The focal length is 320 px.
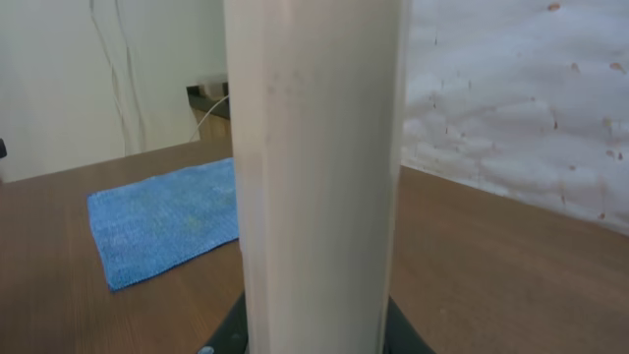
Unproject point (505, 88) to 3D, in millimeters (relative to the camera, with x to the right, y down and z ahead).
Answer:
(262, -125, 435)

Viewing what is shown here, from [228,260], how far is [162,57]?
4.412 ft

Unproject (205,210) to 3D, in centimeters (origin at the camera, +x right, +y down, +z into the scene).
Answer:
(-15.6, 4.6, 47.2)

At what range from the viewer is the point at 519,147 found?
0.438 metres

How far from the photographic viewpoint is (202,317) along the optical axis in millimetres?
292

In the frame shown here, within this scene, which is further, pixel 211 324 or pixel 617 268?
pixel 617 268

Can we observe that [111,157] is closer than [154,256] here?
No

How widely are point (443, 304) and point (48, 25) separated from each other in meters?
1.536

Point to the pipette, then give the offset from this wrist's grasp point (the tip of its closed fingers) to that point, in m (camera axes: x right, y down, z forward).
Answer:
(319, 177), offset (0.001, -0.031, -0.044)

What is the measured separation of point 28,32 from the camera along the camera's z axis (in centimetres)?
113.5

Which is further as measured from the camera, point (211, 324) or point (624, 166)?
point (624, 166)

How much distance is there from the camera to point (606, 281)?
11.94 inches

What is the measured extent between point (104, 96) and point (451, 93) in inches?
53.99

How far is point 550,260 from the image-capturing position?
33.5 centimetres

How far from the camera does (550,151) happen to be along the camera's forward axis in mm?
411

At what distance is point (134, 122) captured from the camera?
1.418 m

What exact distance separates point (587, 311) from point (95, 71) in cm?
158.9

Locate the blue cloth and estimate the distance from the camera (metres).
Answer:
[161, 231], 0.427 metres

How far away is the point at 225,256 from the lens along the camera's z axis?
1.224 feet
